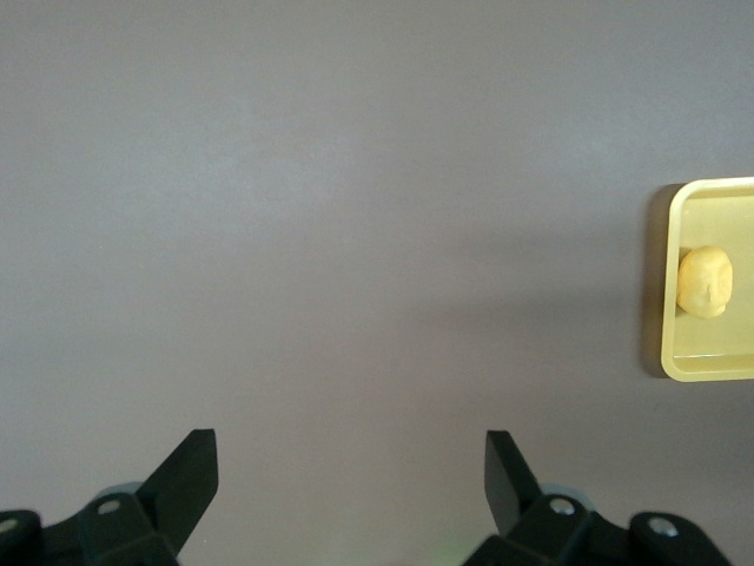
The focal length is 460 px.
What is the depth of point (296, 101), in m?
0.58
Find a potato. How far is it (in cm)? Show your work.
Position in the image: (705, 271)
Opposite edges: (703, 317), (707, 246)
Apparent span = √((707 − 703)² + (317 − 246)²) = 71 px
Real span ≈ 9.1 cm
Distance from the camera = focal length × real span ÷ apparent span = 460 × 9.1 ÷ 71 = 59.0 cm
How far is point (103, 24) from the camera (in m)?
0.57
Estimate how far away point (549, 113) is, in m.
0.57
